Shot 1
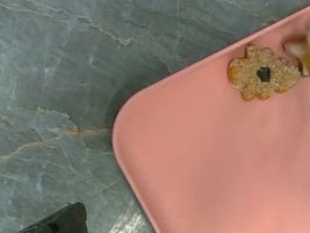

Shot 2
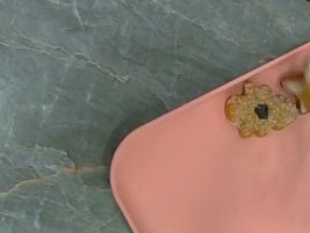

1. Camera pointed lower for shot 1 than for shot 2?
yes
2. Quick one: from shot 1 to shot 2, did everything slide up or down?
down
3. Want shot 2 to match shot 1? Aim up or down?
down
